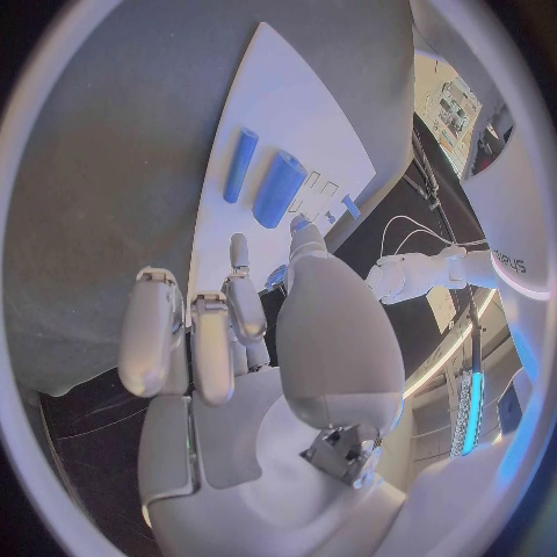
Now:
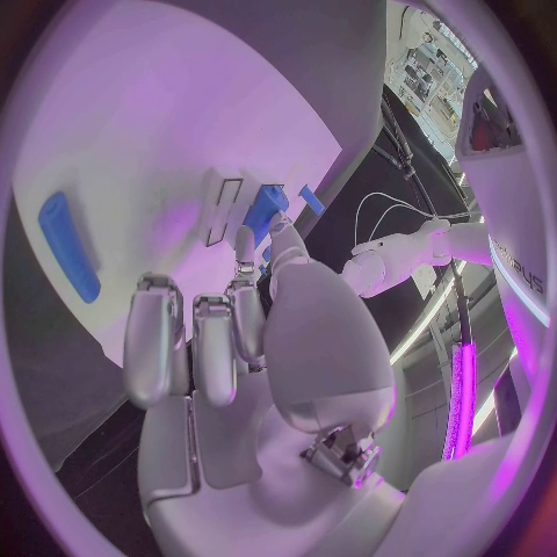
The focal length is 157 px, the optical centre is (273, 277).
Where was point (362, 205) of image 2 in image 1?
[389, 226]
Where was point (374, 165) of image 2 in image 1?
[403, 194]
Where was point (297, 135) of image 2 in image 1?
[349, 156]
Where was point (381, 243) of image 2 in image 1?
[403, 258]
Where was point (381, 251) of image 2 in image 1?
[402, 264]
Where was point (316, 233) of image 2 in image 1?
[345, 249]
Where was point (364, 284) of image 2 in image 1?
[385, 291]
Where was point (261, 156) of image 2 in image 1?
[328, 164]
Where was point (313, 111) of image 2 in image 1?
[360, 143]
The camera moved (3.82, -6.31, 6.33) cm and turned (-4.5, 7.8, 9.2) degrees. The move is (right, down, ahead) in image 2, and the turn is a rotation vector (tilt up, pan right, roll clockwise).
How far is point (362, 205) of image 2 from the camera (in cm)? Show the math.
Match in image 1: (389, 226)
Lens distortion: too large to triangulate
Depth: about 63.1 cm
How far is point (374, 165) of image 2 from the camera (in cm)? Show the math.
Match in image 1: (403, 194)
Lens distortion: too large to triangulate
Depth: about 53.7 cm
